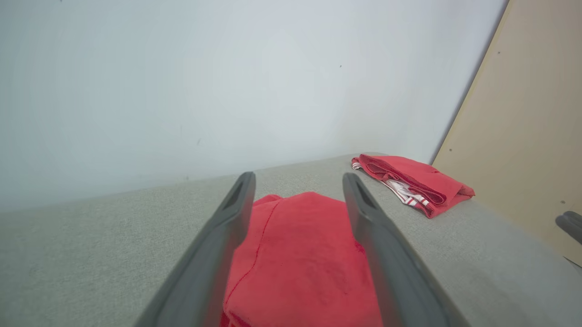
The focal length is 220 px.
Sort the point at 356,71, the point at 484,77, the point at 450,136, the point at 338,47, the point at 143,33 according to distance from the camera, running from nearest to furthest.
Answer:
the point at 143,33, the point at 338,47, the point at 356,71, the point at 484,77, the point at 450,136

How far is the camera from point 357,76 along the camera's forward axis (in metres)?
0.677

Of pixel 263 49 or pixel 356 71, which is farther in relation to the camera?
pixel 356 71

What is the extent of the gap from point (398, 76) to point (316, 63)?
1.218 ft

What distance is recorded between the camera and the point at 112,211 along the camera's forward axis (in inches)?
10.33

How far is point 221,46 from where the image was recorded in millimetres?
444

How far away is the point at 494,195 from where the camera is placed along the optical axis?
0.918m

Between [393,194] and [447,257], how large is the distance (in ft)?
0.488

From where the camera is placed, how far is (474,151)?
97.5 centimetres

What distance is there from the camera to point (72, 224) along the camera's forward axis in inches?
9.14

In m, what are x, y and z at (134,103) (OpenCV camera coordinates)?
(-0.294, -0.131, 0.407)

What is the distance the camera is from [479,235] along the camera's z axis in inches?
15.25

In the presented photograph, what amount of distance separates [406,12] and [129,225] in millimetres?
881

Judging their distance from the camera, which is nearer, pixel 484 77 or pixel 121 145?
pixel 121 145

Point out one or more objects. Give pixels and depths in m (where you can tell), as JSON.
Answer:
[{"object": "beige panel", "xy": [523, 136], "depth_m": 0.811}, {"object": "red garment", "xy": [299, 254]}]

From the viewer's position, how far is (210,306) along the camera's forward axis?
0.061m

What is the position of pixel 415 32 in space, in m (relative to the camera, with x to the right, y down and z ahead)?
(0.416, -0.469, 0.720)

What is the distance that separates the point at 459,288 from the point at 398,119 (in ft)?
2.480
